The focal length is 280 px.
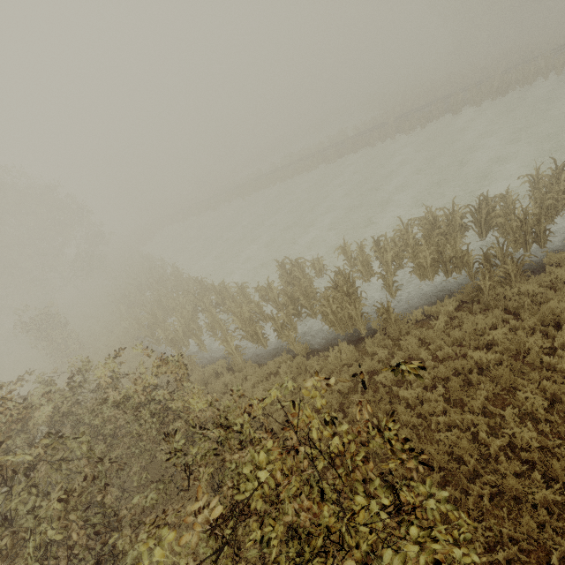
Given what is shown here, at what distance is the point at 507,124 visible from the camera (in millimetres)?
19875

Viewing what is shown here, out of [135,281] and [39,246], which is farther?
[39,246]

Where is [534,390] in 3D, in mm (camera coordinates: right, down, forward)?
(5273, 2262, 5910)

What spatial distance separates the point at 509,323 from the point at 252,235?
20.8 meters

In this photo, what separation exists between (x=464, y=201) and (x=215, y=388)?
49.1 ft

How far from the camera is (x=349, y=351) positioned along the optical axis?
8.59 m

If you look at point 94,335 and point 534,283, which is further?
point 94,335

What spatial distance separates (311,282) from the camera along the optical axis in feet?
41.8

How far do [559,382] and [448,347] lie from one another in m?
2.18

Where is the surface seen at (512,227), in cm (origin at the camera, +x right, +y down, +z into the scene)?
(751, -180, 923)

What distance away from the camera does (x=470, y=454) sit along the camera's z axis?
5648 millimetres

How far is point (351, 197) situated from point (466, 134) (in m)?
10.0

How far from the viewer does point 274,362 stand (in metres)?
9.88

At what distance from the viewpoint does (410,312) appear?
9586mm

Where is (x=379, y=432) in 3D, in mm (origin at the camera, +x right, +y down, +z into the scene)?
(1011, 1564, 2953)

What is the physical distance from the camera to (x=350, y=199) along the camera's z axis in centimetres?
2205

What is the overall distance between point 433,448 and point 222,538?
4.37 meters

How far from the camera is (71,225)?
96.2 feet

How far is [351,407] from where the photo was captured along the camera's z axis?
24.9ft

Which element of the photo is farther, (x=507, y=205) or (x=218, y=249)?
(x=218, y=249)

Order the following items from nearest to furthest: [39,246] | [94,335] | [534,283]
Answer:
[534,283]
[94,335]
[39,246]

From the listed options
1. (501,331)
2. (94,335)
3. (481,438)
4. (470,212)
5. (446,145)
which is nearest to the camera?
(481,438)

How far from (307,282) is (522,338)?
7.57 metres
